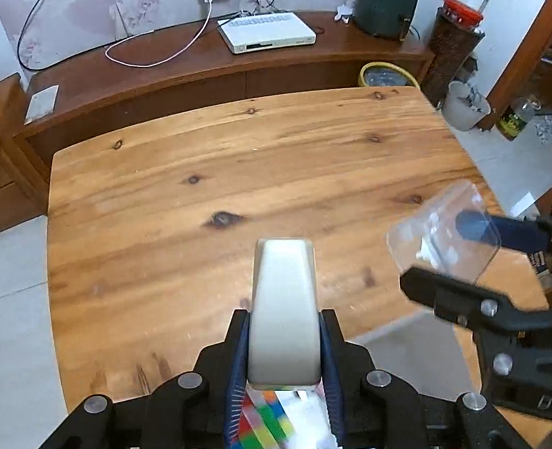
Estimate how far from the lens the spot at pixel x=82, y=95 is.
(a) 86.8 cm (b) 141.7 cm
(a)

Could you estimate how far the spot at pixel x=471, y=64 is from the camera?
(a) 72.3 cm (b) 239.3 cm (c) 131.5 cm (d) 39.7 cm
(c)

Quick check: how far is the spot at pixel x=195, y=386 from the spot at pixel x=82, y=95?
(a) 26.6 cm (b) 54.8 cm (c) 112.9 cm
(c)

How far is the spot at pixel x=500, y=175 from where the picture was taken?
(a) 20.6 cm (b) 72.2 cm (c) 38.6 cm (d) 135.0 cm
(d)

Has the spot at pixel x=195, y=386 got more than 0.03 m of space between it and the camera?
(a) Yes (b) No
(a)

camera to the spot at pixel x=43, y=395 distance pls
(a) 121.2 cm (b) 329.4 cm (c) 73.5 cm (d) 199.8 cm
(c)

